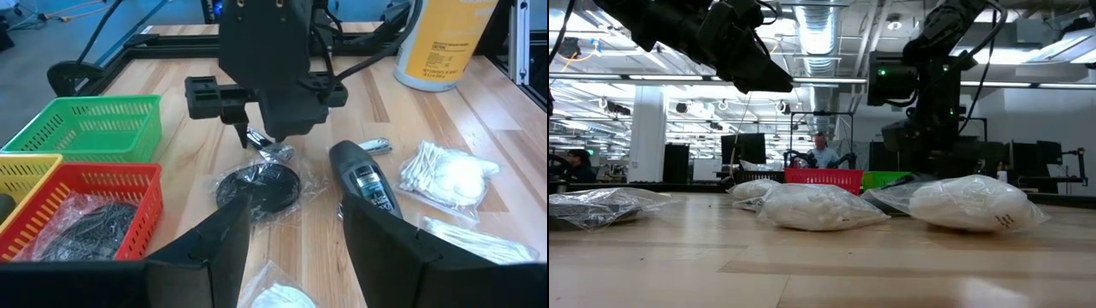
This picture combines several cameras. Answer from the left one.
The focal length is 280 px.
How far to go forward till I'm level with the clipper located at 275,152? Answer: Roughly 248 millimeters ahead of the tips.
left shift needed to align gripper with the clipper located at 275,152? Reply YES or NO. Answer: YES
